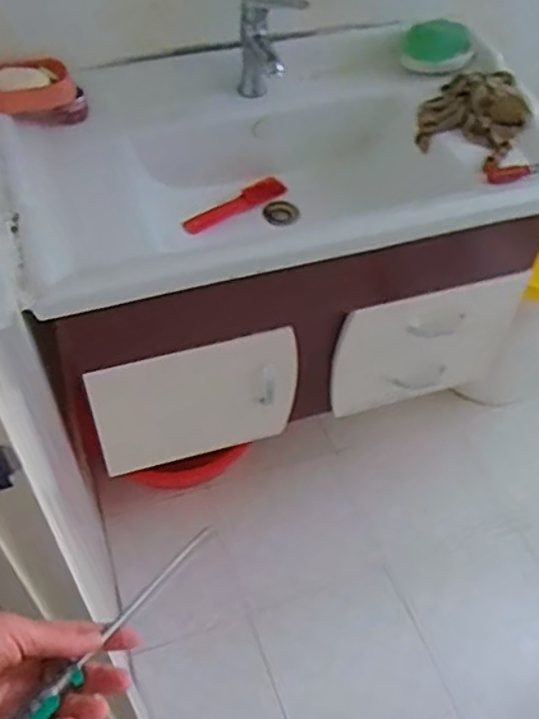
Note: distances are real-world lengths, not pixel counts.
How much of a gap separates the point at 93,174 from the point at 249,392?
423mm

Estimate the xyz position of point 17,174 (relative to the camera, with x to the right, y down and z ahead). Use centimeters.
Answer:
(-36.9, -27.1, 106.8)

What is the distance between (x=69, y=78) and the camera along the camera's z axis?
3.532ft

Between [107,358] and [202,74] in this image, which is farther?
[202,74]

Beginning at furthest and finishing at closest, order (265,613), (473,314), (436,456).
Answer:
(436,456), (265,613), (473,314)

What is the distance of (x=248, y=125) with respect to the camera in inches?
47.33

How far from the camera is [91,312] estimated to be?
926 mm

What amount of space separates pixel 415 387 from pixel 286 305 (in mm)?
390

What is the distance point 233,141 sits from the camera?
1.203m

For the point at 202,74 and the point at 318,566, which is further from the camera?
the point at 318,566

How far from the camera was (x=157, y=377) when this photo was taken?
1.105 m

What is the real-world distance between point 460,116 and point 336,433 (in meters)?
0.747

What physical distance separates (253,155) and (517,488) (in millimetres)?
934

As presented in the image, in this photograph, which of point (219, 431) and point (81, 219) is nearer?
point (81, 219)

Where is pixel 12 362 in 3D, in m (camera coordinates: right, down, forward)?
(-0.337, 0.004, 0.949)

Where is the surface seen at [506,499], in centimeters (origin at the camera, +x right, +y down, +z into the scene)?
(51.7, 30.7, 158.8)

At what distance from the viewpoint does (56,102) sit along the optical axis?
1.090m

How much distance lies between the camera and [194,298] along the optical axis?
0.971 meters

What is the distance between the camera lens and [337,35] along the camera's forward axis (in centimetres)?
120.5

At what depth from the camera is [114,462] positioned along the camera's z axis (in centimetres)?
122.4

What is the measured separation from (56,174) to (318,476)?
2.730 feet

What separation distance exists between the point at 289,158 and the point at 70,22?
0.396 meters

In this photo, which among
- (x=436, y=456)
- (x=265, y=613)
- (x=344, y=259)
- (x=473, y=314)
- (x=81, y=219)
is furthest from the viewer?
(x=436, y=456)
